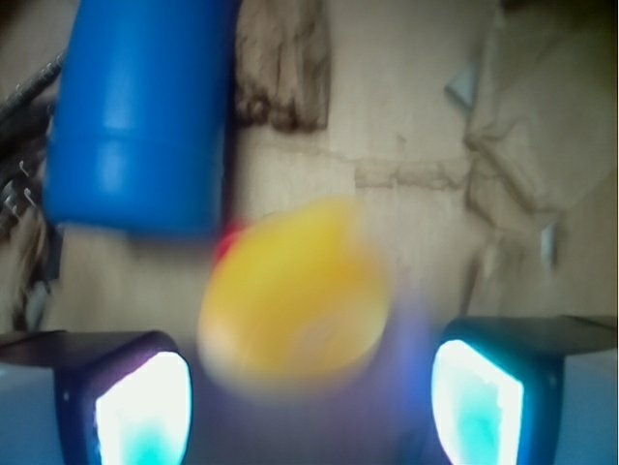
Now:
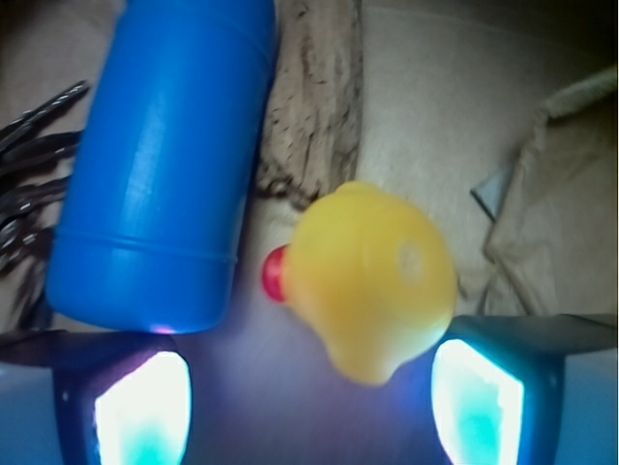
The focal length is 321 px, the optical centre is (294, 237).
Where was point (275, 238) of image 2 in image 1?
[261, 161]
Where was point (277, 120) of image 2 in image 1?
[245, 37]
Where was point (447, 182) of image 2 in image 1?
[419, 81]
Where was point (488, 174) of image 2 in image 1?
[459, 70]
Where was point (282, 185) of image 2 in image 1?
[260, 104]
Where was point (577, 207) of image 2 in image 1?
[550, 86]
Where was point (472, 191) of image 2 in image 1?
[446, 87]
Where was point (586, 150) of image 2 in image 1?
[549, 33]
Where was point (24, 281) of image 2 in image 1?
[27, 234]
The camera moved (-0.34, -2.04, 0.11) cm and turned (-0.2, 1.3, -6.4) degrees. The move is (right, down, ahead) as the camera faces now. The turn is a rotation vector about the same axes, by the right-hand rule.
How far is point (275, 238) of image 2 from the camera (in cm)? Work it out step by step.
In image 1: (261, 161)
Lens distortion: small
Without the rotation = (261, 161) rotated by (0.2, -1.3, 6.4) degrees = (262, 156)
Shift in y = 156 - 238 = -82 px
Pixels from centre = 156 - 237 = -81 px
Depth = (focal length * move down - pixels from centre * move ahead) / shift = (321 * (-2.04) - (-81) * 0.11) / (-82) = (-654.84 - (-8.91)) / (-82) = -645.93 / (-82) = 7.9 cm
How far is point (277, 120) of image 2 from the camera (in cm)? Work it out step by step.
In image 1: (245, 37)
Lens distortion: small
Without the rotation = (245, 37) rotated by (0.2, -1.3, 6.4) degrees = (260, 30)
Shift in y = 30 - 120 = -90 px
Pixels from centre = 30 - 237 = -207 px
Depth = (focal length * move down - pixels from centre * move ahead) / shift = (321 * (-2.04) - (-207) * 0.11) / (-90) = (-654.84 - (-22.77)) / (-90) = -632.07 / (-90) = 7.0 cm
